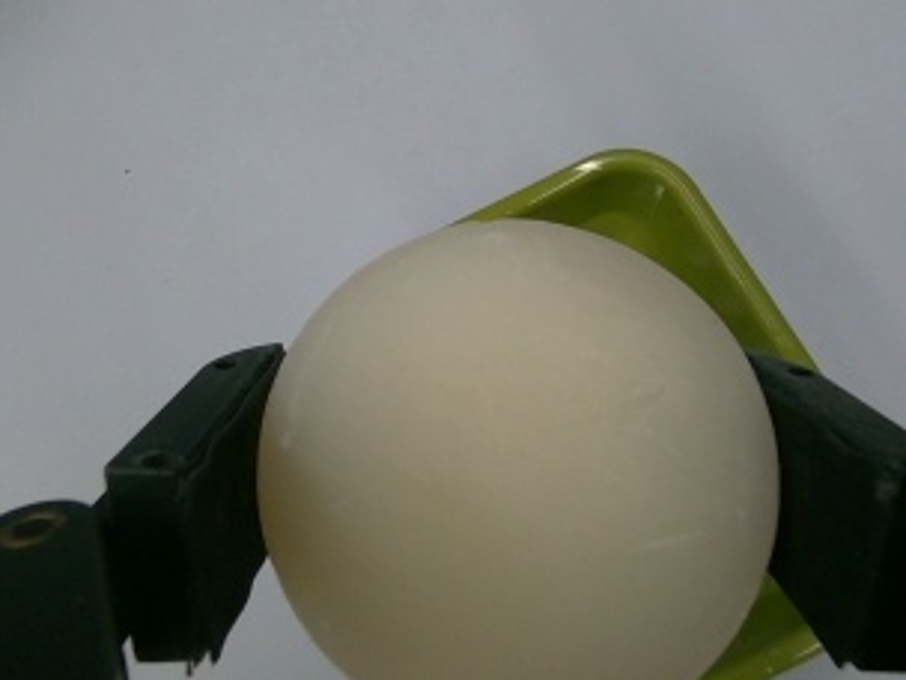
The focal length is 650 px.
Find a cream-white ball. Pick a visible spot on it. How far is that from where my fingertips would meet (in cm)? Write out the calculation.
Where the fingertips would meet: at (487, 386), depth ≈ 11.2 cm
Cream-white ball: at (520, 451), depth ≈ 6.9 cm
Ahead = object depth - fingertip depth = 6.9 - 11.2 = -4.3 cm
Right of the fingertips ≈ 0.0 cm
Down from the fingertips ≈ 0.4 cm
Total distance = √(ahead² + right² + down²) = √((-4.3)² + 0.0² + 0.4²) = 4.3 cm
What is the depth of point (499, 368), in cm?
7.1
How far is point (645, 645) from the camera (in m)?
0.069
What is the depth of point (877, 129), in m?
0.200
